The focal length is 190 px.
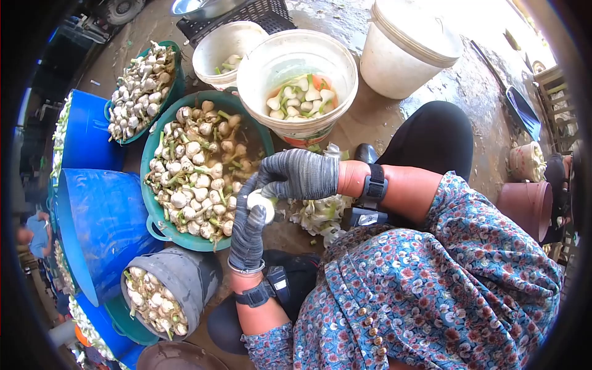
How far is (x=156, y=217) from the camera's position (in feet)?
1.838

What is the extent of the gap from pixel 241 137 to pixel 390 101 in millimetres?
595

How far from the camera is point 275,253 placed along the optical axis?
2.220ft

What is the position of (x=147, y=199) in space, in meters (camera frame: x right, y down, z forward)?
(-0.573, 0.041, 0.557)

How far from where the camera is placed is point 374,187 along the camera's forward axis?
0.832ft

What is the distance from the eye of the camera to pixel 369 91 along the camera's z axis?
648 millimetres

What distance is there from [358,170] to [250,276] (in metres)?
0.239

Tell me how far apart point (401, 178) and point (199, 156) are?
573 millimetres

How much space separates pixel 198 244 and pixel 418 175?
62.3cm

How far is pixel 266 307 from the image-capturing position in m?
0.294

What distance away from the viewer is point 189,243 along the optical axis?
0.545 m

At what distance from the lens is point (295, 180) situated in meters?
0.265

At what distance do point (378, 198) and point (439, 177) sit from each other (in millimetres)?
116

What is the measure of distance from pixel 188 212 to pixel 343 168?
51.2 cm

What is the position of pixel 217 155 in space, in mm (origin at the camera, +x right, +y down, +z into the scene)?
(-263, -108, 576)

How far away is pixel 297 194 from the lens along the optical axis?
272 millimetres

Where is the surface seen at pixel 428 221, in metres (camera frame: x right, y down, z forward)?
(0.209, 0.053, 0.247)

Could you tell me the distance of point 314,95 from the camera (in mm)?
579
